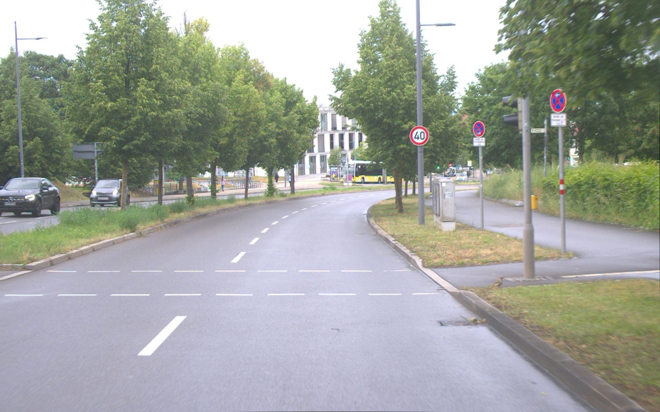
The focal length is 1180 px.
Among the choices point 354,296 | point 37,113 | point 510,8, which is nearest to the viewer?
point 510,8

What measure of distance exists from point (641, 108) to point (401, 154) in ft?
116

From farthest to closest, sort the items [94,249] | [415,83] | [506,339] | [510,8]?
[415,83]
[94,249]
[506,339]
[510,8]

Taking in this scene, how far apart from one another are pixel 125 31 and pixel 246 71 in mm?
17133

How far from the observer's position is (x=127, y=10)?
125 ft

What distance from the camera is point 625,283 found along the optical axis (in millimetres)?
15734

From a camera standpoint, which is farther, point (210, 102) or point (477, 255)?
point (210, 102)

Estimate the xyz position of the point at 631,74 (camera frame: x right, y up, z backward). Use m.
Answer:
(2.65, 1.11, -10.27)

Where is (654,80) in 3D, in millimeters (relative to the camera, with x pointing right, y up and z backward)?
(2346, 869, -8467)

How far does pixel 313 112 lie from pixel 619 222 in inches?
1951

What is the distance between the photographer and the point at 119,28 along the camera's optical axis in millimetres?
37281

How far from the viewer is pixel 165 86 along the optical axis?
122 feet

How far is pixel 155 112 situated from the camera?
36.6 m

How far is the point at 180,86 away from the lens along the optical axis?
124 feet

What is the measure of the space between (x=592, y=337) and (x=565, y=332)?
18.1 inches

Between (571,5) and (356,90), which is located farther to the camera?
(356,90)

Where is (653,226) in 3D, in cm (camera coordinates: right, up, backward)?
(793, -59, -2869)

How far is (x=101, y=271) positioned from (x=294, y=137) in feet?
172

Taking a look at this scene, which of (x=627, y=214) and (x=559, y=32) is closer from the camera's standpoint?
(x=559, y=32)

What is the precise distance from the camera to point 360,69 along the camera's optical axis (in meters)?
46.6

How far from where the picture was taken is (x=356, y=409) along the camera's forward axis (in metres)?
8.09

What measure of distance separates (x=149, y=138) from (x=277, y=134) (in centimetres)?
3326

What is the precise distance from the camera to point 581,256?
20.7m
